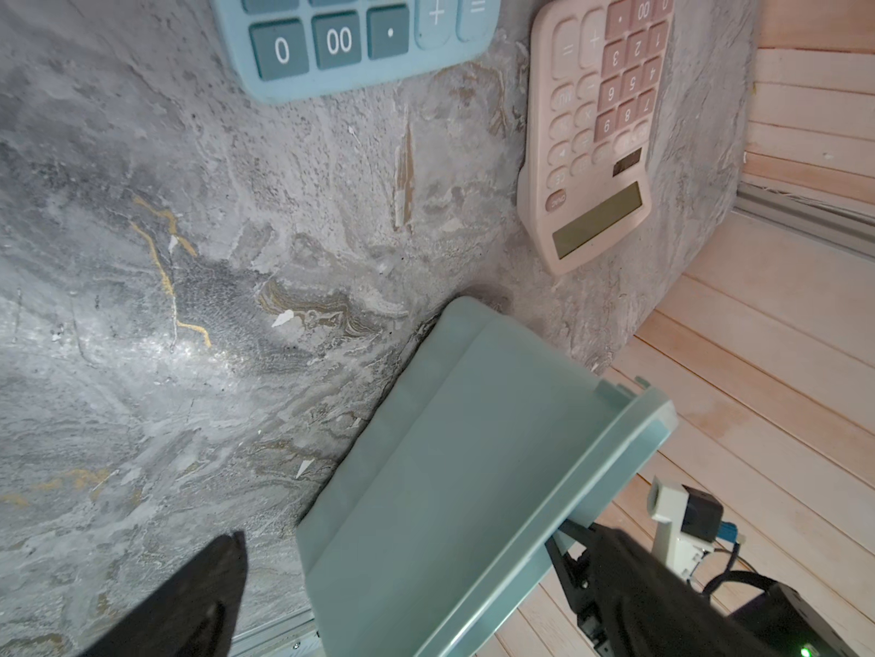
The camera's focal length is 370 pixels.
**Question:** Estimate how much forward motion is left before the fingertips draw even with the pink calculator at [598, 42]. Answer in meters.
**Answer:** 0.190m

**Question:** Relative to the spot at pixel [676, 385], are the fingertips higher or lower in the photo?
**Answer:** lower

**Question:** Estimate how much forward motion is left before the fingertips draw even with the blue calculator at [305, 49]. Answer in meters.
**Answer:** 0.092m

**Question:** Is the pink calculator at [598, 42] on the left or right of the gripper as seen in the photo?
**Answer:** right

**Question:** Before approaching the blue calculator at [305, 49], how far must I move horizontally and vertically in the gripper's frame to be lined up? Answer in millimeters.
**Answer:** 39mm to the left / 113mm up

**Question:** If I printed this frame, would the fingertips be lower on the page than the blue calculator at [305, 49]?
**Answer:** yes

